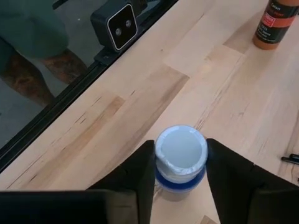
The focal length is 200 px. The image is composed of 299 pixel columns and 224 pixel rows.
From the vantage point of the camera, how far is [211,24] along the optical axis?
0.28 meters

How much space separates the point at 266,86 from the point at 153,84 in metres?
0.14

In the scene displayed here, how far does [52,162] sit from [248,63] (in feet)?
0.82

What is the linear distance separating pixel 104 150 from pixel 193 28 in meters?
0.20

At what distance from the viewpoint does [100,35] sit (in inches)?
9.18

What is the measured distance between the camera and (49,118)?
0.22 meters

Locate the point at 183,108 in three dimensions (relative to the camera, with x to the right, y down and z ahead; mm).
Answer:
(39, -4, 227)

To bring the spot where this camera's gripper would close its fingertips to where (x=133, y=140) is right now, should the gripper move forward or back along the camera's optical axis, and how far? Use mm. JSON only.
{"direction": "forward", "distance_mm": 101}

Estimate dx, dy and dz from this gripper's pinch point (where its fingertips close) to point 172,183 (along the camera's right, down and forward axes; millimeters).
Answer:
(-6, 20, 0)

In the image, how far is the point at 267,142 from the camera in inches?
7.84

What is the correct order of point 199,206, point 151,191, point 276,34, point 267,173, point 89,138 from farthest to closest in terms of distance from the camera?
point 276,34 > point 89,138 > point 199,206 > point 151,191 > point 267,173

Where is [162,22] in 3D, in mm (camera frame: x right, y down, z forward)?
(19, -124, 277)

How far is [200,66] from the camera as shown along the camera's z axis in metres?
0.25

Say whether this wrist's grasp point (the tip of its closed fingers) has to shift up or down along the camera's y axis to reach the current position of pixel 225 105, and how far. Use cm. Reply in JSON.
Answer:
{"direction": "up", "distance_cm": 2.6}

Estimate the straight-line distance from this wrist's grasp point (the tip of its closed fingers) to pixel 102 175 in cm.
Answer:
11.4

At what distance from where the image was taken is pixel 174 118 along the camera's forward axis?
0.22 m

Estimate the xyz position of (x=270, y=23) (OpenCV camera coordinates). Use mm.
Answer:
(142, -103, 225)

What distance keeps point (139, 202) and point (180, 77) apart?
0.19 m

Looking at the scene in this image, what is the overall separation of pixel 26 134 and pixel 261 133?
0.24 m

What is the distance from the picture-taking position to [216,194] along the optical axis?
8.4 cm

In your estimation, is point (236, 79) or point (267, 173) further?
point (236, 79)

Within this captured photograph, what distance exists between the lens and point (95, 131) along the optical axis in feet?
0.70

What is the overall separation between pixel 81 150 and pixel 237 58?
8.52 inches

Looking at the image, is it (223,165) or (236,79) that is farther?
(236,79)

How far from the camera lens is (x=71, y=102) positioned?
231 mm

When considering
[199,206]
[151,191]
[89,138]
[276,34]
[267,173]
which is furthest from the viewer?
[276,34]
